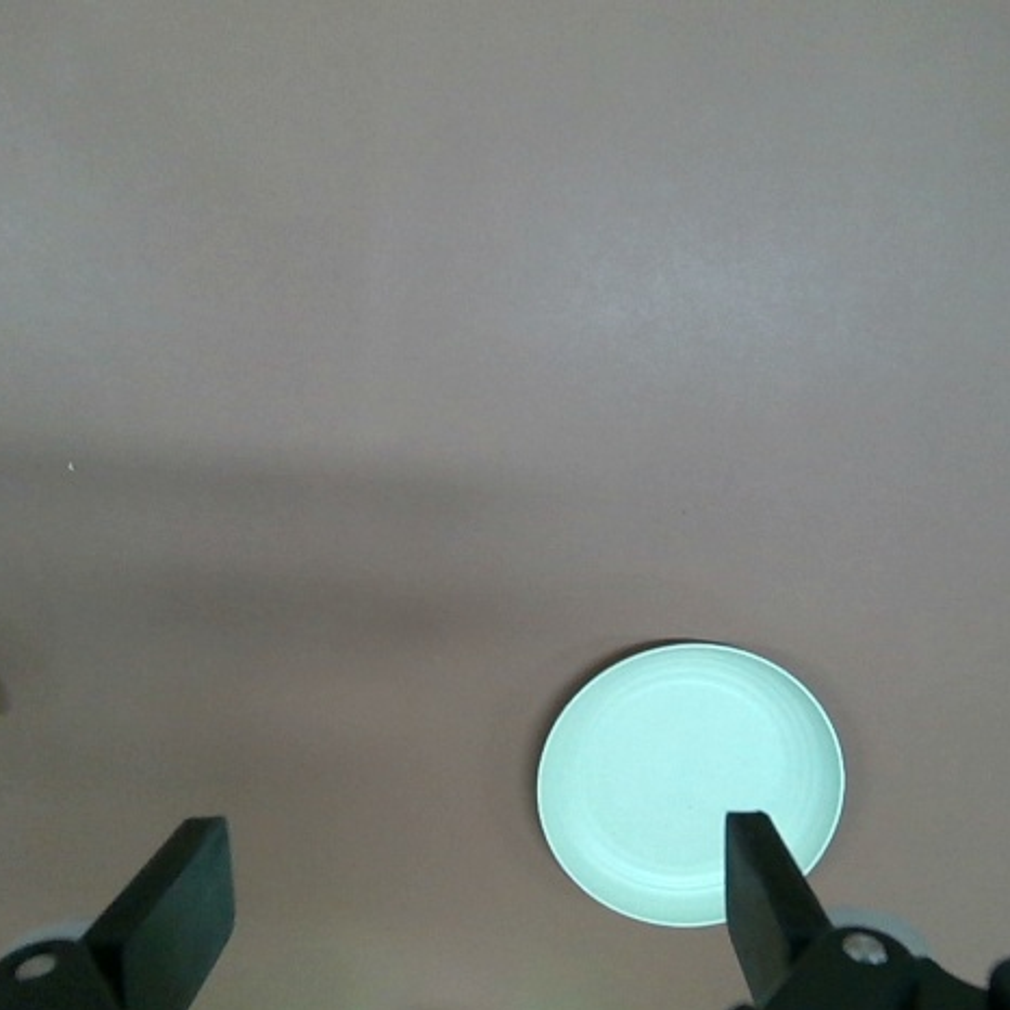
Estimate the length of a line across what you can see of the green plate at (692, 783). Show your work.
Actual span ≈ 22.7 cm
Edge pixels: (555, 859), (819, 704)
Apparent span = sqrt((819 - 555)^2 + (859 - 704)^2) = 306 px
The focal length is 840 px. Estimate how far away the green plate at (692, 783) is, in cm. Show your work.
Depth = focal length * actual span / apparent span = 840 * 22.7 / 306 = 62.3 cm
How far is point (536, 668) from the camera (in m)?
0.625
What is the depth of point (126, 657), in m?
0.628
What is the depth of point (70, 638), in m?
0.626
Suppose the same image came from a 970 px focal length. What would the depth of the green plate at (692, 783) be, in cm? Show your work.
Depth = focal length * actual span / apparent span = 970 * 22.7 / 306 = 72.0 cm
